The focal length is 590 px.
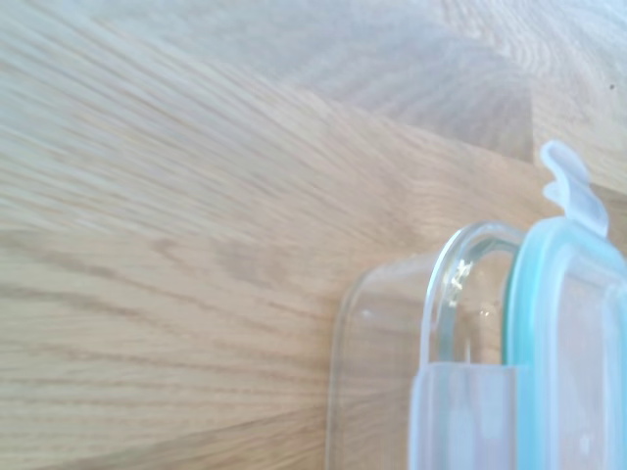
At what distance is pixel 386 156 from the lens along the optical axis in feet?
0.748

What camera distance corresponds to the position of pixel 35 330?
130mm

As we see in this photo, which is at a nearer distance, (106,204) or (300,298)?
(106,204)

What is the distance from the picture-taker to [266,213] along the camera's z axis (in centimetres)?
18.1

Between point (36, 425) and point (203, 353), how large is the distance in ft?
0.146

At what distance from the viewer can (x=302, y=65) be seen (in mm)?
196

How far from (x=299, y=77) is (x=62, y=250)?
97mm

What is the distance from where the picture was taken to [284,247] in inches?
7.30

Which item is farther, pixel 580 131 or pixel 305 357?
pixel 580 131

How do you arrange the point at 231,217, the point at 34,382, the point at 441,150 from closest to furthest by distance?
the point at 34,382, the point at 231,217, the point at 441,150

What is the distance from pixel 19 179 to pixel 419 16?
183 mm

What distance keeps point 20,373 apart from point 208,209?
0.062 metres

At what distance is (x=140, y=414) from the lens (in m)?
0.146

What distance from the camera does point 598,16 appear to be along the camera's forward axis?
1.420 ft

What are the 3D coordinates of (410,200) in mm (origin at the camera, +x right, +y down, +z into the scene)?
(36, -15, 238)

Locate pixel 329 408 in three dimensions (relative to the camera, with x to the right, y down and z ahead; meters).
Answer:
(0.003, 0.056, 0.194)

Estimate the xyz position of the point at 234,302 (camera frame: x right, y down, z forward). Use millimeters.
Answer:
(-25, 18, 170)

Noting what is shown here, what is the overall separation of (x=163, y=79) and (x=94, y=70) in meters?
0.019

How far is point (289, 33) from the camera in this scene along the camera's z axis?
193 millimetres

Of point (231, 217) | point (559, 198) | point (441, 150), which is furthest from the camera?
point (559, 198)

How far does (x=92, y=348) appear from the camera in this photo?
139 mm

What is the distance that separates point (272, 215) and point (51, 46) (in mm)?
76

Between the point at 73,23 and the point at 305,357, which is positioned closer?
the point at 73,23
